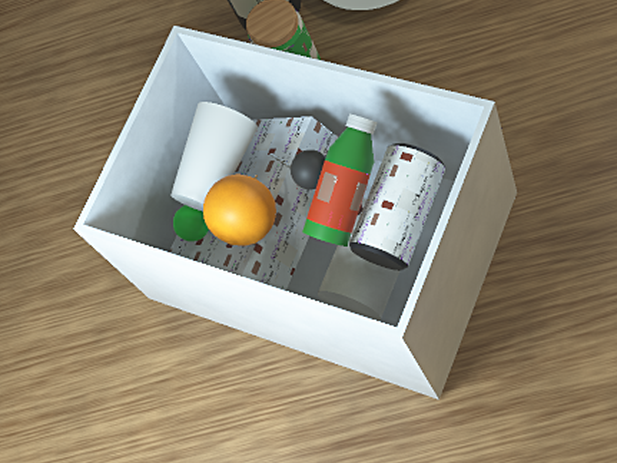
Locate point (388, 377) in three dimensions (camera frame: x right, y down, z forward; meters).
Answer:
(0.088, 0.160, 1.335)

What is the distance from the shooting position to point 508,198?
54.22 inches

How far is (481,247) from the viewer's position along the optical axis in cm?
132.3

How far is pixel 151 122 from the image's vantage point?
4.421 feet

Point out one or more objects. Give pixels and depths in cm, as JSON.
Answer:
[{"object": "can", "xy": [397, 207], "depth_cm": 124.8}, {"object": "cup", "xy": [211, 151], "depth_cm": 132.3}]

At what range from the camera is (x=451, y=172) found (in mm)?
1407

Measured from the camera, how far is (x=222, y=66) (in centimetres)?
138.4

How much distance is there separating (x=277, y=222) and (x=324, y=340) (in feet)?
0.464

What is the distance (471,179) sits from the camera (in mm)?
1212

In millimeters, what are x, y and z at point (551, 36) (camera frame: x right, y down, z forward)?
(297, -238, 1473)

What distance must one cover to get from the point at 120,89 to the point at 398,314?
1.668ft

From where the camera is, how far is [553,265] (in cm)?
136.1

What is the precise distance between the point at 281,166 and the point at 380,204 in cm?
14.9

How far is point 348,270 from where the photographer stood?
4.272ft
